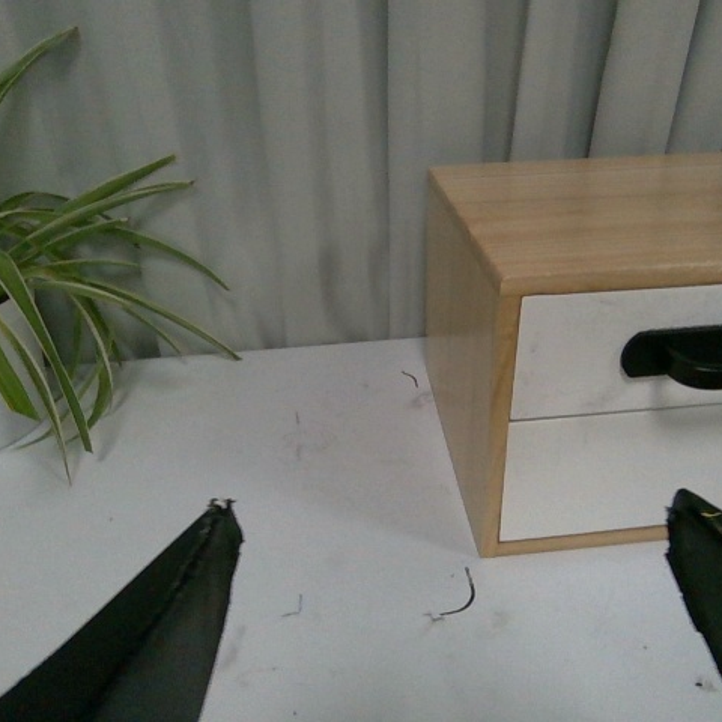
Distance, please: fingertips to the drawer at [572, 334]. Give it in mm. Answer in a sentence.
The drawer at [572, 334] lies roughly 246 mm from the fingertips.
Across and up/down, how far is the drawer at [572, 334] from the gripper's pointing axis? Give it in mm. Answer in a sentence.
Aligning the claw with the drawer at [572, 334] in the gripper's own frame takes 96 mm to the right and 77 mm down.
